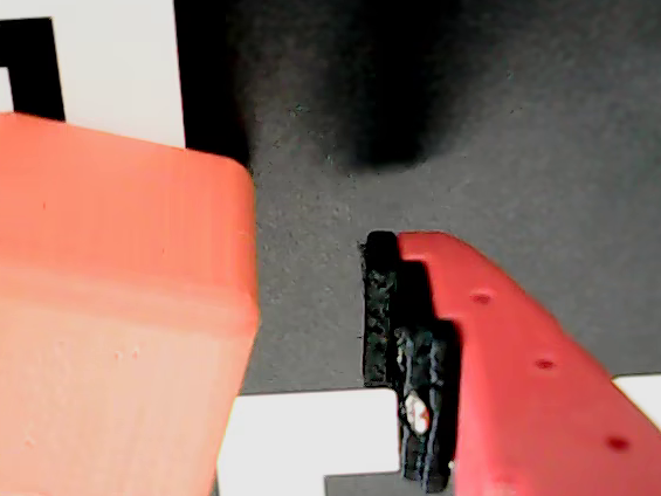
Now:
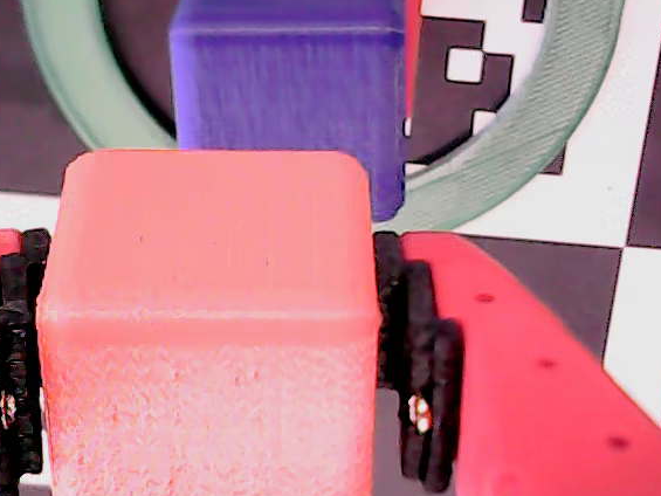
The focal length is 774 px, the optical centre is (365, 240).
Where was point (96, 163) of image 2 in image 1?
moved
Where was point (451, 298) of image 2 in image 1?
moved
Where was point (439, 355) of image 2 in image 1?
moved
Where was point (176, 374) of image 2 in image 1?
moved
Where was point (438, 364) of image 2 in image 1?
moved
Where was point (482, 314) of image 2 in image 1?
moved
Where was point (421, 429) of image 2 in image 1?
moved
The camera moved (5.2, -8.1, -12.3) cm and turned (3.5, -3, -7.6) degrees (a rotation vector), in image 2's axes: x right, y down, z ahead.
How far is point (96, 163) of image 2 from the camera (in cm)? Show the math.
Match in image 1: it moved, so can't triangulate
Depth ≈ 11.1 cm
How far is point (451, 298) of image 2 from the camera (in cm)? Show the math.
Match in image 1: it moved, so can't triangulate
Depth ≈ 10.9 cm
